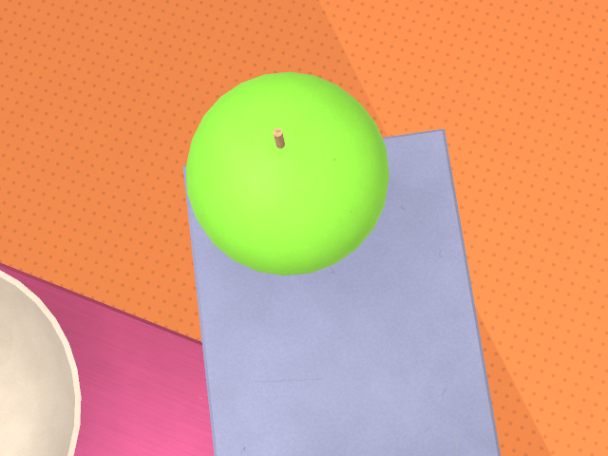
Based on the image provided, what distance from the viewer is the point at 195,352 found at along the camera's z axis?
0.62m

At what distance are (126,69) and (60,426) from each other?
1.09 meters

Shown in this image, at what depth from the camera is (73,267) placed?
155.1cm

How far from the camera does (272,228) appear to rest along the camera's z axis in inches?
12.62

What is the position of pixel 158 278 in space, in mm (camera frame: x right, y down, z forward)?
(-197, 69, 1540)

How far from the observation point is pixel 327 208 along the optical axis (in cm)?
32.0

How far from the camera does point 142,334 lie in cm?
62.2

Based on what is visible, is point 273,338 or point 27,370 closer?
point 273,338

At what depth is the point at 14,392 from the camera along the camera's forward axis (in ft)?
2.01

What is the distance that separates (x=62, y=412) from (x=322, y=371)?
26.9 centimetres

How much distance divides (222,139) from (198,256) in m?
0.06

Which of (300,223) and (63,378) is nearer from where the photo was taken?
(300,223)

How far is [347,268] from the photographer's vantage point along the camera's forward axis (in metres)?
0.37

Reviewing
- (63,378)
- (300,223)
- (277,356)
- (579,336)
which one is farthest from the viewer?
(579,336)

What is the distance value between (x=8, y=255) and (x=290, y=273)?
4.220 feet

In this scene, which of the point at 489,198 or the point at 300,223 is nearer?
the point at 300,223

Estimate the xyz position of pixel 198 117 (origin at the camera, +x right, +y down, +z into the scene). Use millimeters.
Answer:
(-148, -155, 1596)

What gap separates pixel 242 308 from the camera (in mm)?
365

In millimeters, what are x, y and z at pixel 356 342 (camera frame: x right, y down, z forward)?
(17, 36, 360)

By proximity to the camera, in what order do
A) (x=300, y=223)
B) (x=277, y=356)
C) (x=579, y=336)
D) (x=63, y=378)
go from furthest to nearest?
(x=579, y=336) > (x=63, y=378) > (x=277, y=356) > (x=300, y=223)

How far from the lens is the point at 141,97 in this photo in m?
1.61

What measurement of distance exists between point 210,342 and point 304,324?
3.0 centimetres

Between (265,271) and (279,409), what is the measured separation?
4.7 cm
